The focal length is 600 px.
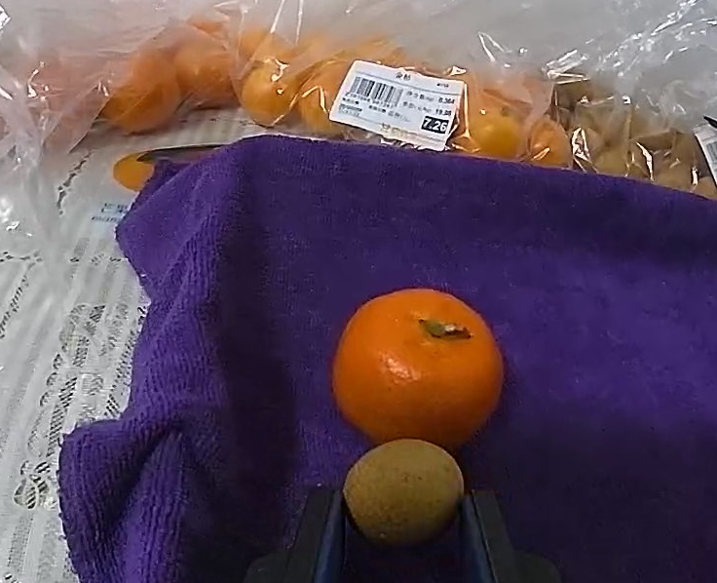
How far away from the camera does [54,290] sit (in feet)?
0.62

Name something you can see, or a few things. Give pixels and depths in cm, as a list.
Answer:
- tangerine (417, 364): 13.5 cm
- purple towel (654, 303): 21.8 cm
- small brownish-green fruit (402, 490): 11.1 cm

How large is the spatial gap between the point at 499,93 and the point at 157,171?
165mm

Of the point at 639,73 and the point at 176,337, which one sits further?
the point at 639,73

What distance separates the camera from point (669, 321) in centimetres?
21.2

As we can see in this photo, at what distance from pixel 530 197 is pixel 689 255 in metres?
0.08

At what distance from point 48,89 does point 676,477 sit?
0.870ft

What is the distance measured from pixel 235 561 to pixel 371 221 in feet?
0.41

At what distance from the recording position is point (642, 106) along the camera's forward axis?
0.912 feet

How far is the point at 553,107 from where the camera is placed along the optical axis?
291 mm

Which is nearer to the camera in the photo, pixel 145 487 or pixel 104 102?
pixel 145 487

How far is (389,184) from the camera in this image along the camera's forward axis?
20.7 cm

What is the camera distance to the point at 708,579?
130 millimetres

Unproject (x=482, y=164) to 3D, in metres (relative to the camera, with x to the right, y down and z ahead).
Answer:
(0.045, -0.047, 0.213)

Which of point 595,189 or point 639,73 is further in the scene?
point 639,73

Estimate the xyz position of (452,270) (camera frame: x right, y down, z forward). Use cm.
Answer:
(3.3, -0.8, 20.9)

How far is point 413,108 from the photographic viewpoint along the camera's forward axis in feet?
0.90

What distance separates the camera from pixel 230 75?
0.29 m
